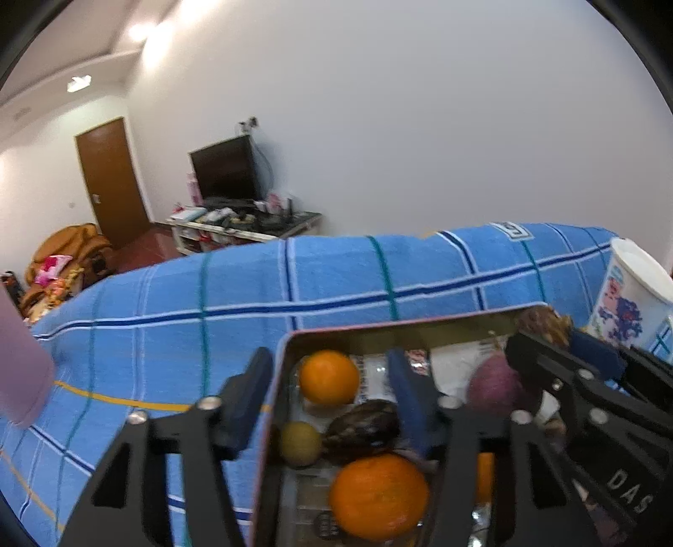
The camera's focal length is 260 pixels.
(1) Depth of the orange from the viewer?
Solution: The distance from the camera to the orange is 14.2 cm.
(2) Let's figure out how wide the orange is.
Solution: Edge to edge, the orange spans 3.9 cm.
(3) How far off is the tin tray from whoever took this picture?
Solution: Seen from the camera, the tin tray lies at a depth of 14.4 cm.
